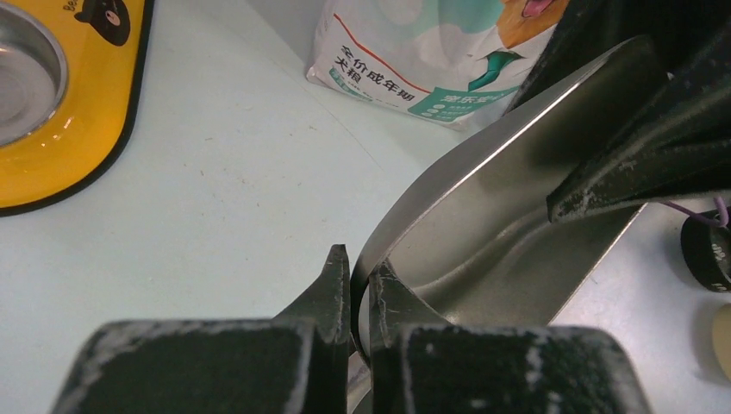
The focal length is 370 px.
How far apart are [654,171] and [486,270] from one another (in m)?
0.071

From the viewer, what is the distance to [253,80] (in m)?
0.412

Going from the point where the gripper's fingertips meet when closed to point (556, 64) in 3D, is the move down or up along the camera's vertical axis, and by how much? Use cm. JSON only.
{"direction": "up", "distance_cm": 7.4}

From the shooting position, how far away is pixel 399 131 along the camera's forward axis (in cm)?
45.9

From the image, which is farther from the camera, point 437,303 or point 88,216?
point 88,216

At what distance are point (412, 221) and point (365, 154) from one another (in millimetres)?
332

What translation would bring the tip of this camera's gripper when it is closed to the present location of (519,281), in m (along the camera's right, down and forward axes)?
(0.067, 0.013, 0.010)

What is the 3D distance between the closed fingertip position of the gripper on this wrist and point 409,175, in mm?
309

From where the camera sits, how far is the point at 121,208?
339mm

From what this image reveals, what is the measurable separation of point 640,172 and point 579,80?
0.039 meters

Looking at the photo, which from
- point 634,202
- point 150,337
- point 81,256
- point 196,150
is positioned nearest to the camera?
point 150,337

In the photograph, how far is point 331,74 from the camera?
16.21 inches

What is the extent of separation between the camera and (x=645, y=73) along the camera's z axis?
0.129 metres

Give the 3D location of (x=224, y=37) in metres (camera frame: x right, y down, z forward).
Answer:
(-0.161, -0.190, 0.413)

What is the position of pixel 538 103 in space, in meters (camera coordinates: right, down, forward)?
(0.054, -0.033, 0.117)

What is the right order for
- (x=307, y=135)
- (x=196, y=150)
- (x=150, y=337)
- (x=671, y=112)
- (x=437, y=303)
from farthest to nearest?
(x=307, y=135)
(x=196, y=150)
(x=437, y=303)
(x=671, y=112)
(x=150, y=337)

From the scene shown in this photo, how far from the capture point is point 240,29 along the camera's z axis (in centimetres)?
42.2

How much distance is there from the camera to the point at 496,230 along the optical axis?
0.160 m

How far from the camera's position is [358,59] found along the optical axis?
1.173 ft

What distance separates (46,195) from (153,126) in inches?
4.20

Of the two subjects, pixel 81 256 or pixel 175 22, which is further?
pixel 175 22

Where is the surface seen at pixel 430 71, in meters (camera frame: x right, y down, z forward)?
(0.054, -0.117, 0.319)

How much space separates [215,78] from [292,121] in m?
0.093

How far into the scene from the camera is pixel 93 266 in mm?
321

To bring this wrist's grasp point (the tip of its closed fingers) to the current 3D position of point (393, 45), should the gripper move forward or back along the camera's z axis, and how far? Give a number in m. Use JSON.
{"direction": "forward", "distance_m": 0.164}

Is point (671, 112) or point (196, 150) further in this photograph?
point (196, 150)

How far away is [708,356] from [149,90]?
807mm
